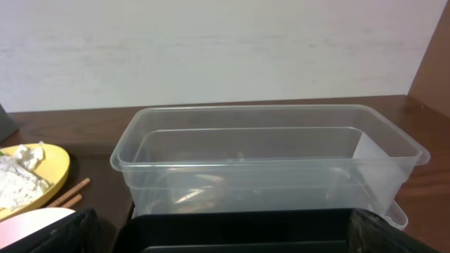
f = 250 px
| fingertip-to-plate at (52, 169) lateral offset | Left: 0.261 m |
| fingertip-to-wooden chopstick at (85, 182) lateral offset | Left: 0.196 m |
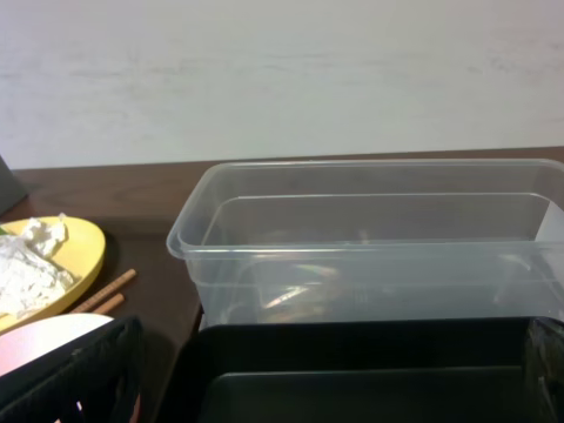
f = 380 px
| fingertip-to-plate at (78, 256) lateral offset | Left: 0.260 m |
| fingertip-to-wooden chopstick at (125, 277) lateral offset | Left: 0.195 m |
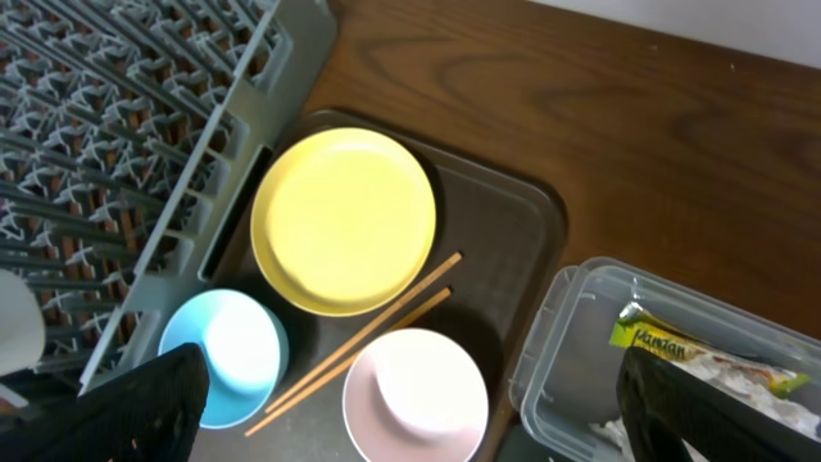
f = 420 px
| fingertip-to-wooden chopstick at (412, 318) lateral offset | Right: 0.004 m |
